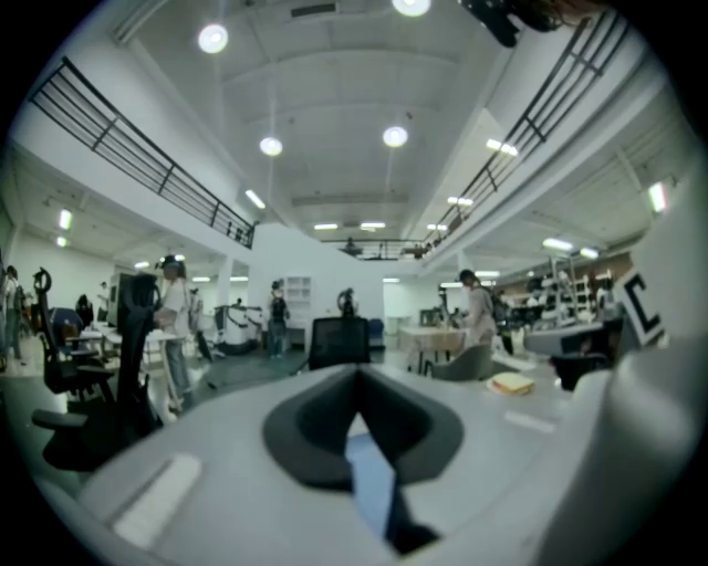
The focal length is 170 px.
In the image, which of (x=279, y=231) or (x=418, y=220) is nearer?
(x=279, y=231)

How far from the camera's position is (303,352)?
3560mm

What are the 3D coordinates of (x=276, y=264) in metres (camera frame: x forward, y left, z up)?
(4.129, 2.089, 0.529)

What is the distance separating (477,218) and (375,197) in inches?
193.27

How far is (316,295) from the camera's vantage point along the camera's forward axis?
4044 millimetres

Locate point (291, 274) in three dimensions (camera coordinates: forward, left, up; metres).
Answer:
(4.088, 1.628, 0.257)

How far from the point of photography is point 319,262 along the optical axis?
13.911ft

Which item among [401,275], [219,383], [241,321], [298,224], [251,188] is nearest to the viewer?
[219,383]

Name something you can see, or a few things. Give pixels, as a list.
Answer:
- blue plate [372, 477]

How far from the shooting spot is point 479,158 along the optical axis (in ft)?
10.907

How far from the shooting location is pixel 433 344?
171.5cm

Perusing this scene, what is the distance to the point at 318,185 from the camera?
18.779 ft

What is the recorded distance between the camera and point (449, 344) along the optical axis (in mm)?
1714

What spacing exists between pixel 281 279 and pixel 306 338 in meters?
1.635

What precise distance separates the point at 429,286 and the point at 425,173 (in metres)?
4.244

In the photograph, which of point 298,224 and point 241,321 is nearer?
point 241,321

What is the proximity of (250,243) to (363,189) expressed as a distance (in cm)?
463.6

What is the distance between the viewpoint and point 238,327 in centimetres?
292.5
